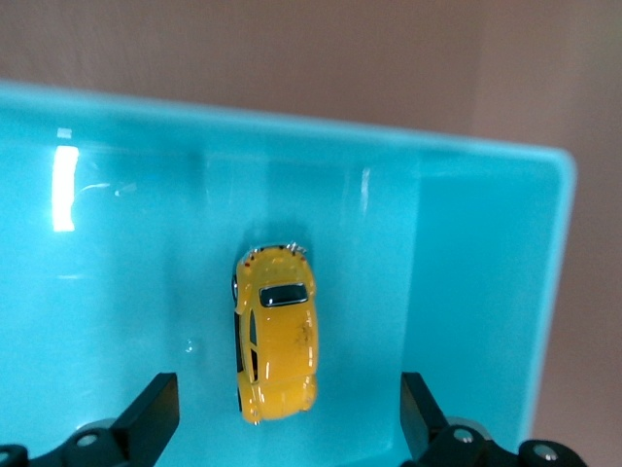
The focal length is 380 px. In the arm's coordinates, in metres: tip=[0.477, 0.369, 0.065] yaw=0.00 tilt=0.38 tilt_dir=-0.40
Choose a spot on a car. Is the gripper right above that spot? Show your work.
Car: pixel (277, 344)
Where the gripper would land: (272, 346)
Gap right in the picture ≈ 0.002 m
Gap up in the picture ≈ 0.001 m
Picture right, in the arm's axes = (cos(yaw), sin(yaw)) = (cos(0.00), sin(0.00)) = (1.000, 0.000)
Picture up, in the arm's axes = (-sin(yaw), cos(yaw)) = (0.000, 1.000)
Move = gap right * picture right + gap up * picture up = 0.002 * (1.000, 0.000) + 0.001 * (0.000, 1.000) = (0.002, 0.001) m
Target = tip + move = (0.477, 0.369) + (0.002, 0.001) = (0.479, 0.370) m
Length of the move = sqrt(0.002^2 + 0.001^2) = 0.002 m
Lined up (within 0.02 m)? 0.002 < 0.02, so yes
